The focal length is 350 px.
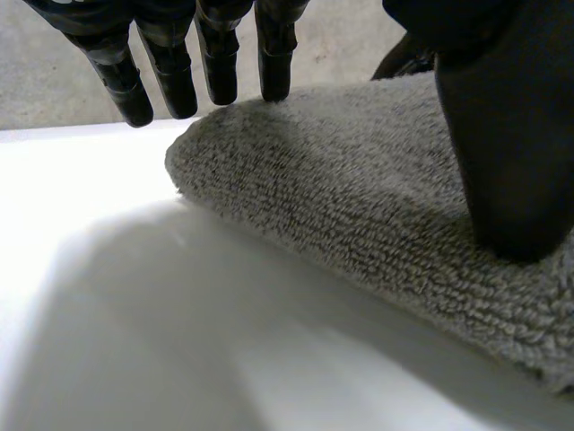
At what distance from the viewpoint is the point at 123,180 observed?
354 mm

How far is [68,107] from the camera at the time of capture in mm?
560

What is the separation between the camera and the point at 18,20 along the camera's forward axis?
0.497 meters

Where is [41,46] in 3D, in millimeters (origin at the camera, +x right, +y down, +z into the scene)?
(-366, -256, 519)

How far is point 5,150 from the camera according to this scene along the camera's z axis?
17.20 inches

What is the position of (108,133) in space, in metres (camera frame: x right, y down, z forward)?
(-0.271, -0.129, 0.529)

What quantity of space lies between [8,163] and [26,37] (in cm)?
24.1

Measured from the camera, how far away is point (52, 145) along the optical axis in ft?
1.507

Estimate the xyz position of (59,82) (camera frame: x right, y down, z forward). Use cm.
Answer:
(-35.6, -21.3, 54.3)

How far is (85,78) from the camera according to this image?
559 millimetres

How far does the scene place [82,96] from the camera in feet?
1.852

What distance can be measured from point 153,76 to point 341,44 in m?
0.413

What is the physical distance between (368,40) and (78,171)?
69.3 cm

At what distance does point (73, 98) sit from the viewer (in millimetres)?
559

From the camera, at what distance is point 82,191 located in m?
0.327

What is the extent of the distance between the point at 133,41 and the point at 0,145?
0.844ft
